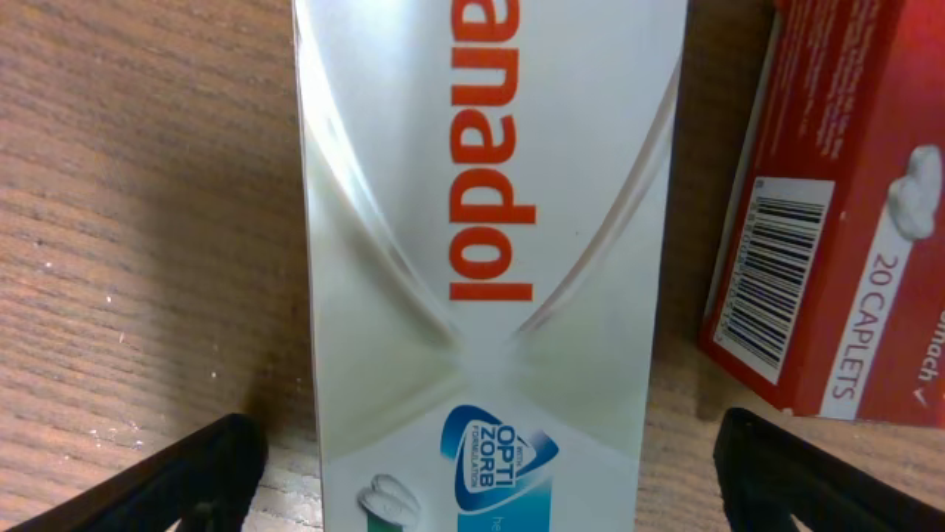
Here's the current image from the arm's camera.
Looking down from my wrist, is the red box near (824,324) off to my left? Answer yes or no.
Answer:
no
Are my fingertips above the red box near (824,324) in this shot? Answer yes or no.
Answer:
no
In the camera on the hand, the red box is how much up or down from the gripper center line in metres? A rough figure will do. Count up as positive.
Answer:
0.03
